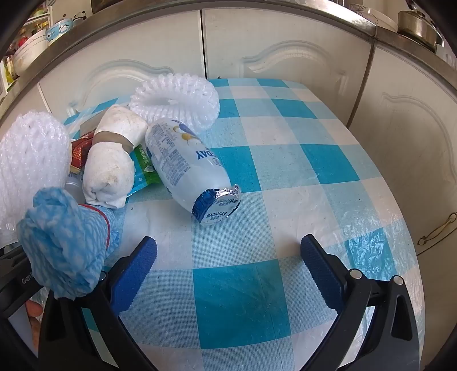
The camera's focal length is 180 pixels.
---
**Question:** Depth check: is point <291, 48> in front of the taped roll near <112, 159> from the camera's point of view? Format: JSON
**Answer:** {"estimate": false}

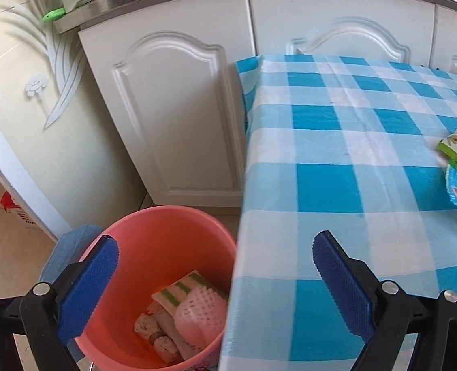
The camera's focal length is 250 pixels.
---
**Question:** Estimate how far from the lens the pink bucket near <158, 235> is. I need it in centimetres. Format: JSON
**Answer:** {"estimate_cm": 34.2}

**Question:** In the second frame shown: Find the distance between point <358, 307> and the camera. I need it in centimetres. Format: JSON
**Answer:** {"estimate_cm": 6.9}

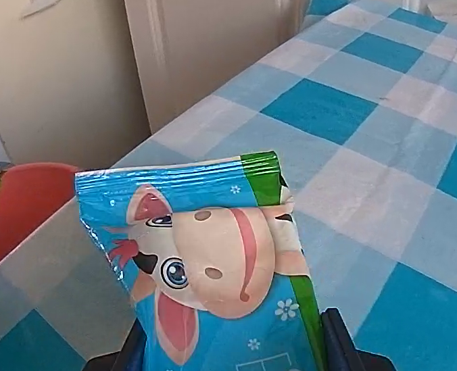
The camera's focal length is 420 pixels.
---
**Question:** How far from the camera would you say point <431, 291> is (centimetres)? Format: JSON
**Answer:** {"estimate_cm": 15.6}

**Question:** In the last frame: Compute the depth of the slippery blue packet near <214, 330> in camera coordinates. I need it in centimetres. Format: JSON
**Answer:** {"estimate_cm": 10.3}

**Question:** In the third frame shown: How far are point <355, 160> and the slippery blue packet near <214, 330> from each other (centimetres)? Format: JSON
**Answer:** {"estimate_cm": 14.4}

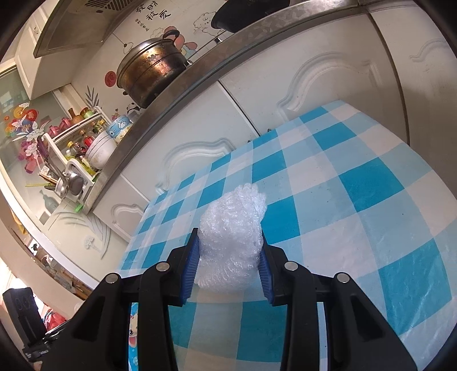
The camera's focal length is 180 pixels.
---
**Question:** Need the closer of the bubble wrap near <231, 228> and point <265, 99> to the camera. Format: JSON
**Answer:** {"estimate": "bubble wrap near <231, 228>"}

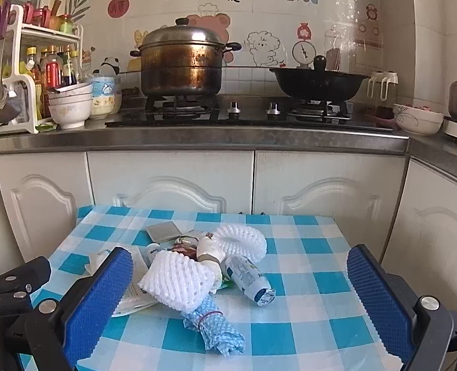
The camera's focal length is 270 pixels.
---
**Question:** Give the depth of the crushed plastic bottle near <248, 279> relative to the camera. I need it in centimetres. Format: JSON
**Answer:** {"estimate_cm": 36.7}

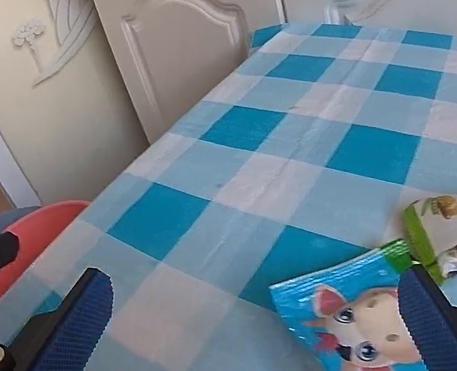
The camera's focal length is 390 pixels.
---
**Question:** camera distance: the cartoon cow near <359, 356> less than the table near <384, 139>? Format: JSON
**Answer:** {"estimate": true}

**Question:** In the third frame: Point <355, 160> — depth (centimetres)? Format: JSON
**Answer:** {"estimate_cm": 21.7}

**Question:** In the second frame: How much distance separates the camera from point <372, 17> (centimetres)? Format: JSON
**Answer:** {"estimate_cm": 34.1}

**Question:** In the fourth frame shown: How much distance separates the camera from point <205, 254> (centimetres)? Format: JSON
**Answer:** {"estimate_cm": 11.5}

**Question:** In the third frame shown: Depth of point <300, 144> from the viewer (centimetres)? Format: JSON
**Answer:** {"estimate_cm": 22.9}

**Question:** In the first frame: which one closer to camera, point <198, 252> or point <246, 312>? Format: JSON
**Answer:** {"estimate": "point <246, 312>"}

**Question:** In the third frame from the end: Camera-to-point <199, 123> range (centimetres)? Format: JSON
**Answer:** {"estimate_cm": 37.7}

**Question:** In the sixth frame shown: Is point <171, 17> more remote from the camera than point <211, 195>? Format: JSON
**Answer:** {"estimate": true}

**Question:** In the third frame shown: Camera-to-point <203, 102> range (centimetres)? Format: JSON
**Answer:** {"estimate_cm": 26.6}

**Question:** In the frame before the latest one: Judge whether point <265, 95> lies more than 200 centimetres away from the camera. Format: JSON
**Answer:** {"estimate": false}

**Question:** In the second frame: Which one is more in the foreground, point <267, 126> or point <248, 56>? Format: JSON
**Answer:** {"estimate": "point <267, 126>"}

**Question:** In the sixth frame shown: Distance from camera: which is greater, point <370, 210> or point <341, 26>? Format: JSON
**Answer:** {"estimate": "point <341, 26>"}

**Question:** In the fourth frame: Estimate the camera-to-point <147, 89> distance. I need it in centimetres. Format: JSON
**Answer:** {"estimate_cm": 46.5}

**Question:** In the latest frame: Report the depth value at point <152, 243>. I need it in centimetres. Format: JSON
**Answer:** {"estimate_cm": 25.0}

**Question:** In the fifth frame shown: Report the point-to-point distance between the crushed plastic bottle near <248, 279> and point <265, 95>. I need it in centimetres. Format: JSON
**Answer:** {"estimate_cm": 84.8}

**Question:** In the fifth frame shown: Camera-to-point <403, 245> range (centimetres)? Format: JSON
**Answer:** {"estimate_cm": 58.9}

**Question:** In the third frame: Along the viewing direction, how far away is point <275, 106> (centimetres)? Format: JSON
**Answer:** {"estimate_cm": 25.9}

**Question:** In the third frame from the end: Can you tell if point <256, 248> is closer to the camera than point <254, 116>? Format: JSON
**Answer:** {"estimate": true}

